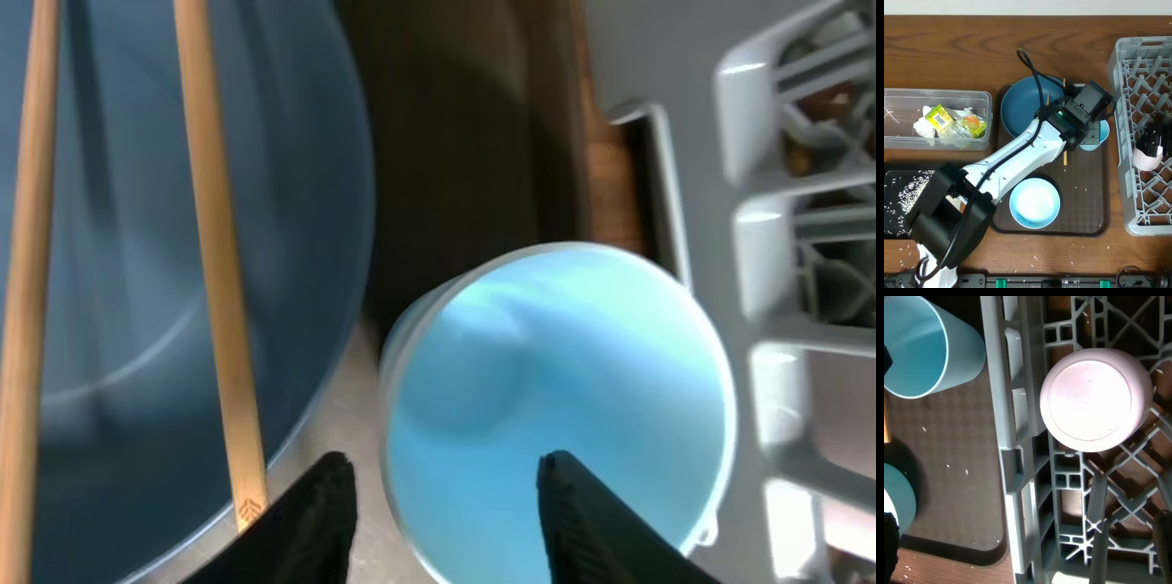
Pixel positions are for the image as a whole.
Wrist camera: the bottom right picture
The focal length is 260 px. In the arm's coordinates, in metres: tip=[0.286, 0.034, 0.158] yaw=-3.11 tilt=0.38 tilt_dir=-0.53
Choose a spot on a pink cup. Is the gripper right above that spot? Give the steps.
Pink cup: at (1094, 397)
Where the gripper would land: (1077, 437)
Gap right in the picture ≈ 0.019 m
Gap up in the picture ≈ 0.046 m
Picture right, in the arm's axes = (cos(yaw), sin(yaw)) = (cos(-3.11), sin(-3.11)) = (-1.000, -0.032)
Picture up, in the arm's axes = (-sin(yaw), cos(yaw)) = (0.032, -1.000)
Move = gap right × picture right + gap up × picture up = 0.019 × (-1.000, -0.032) + 0.046 × (0.032, -1.000) = (-0.018, -0.047) m
Goal = tip + move = (0.286, 0.034) + (-0.018, -0.047) = (0.268, -0.013) m
Length of the move = √((-0.018)² + (-0.047)²) = 0.050 m
Lined up (within 0.02 m)? 0.050 ≥ 0.02, so no
